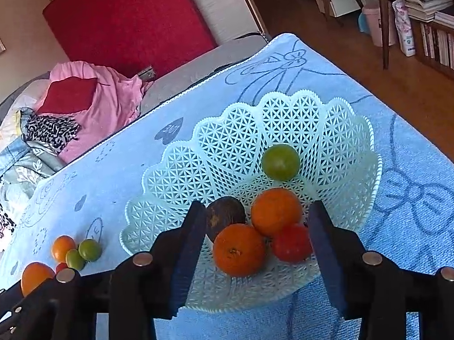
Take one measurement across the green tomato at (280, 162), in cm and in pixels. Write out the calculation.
True size ~ 3.5 cm
Edges: (261, 162), (300, 162)
Size in the image = 300 - 261 = 39 px
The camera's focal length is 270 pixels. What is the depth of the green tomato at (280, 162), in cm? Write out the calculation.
Depth = focal length * true size / size in the image = 270 * 3.5 / 39 = 24.2 cm
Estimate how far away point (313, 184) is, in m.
0.23
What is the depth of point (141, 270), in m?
0.07
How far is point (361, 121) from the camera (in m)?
0.19
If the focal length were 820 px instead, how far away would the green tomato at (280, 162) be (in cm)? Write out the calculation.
Depth = focal length * true size / size in the image = 820 * 3.5 / 39 = 73.6 cm
